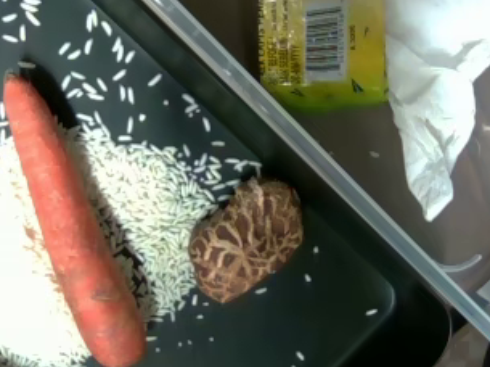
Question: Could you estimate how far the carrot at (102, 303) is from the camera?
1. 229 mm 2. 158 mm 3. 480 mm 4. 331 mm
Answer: 1

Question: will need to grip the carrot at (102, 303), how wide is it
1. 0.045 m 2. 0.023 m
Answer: 2

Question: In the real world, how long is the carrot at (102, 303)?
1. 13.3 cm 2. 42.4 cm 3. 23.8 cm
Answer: 1

